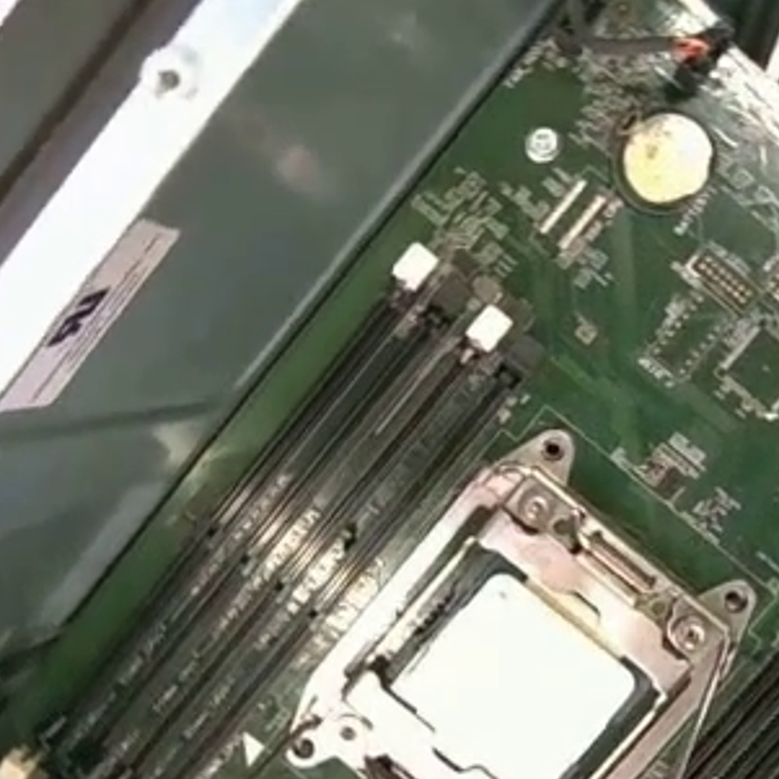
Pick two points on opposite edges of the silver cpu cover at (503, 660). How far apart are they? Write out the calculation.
Real span ≈ 7.6 cm
Opposite edges: (396, 570), (640, 775)
Apparent span = √((640 − 396)² + (775 − 570)²) = 319 px
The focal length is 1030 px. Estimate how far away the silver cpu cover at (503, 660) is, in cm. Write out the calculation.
Distance from the camera = focal length × real span ÷ apparent span = 1030 × 7.6 ÷ 319 = 24.5 cm
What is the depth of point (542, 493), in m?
0.235
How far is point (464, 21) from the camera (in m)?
0.182
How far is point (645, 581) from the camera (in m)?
0.236
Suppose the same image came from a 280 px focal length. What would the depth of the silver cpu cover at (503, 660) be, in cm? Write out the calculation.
Distance from the camera = focal length × real span ÷ apparent span = 280 × 7.6 ÷ 319 = 6.7 cm
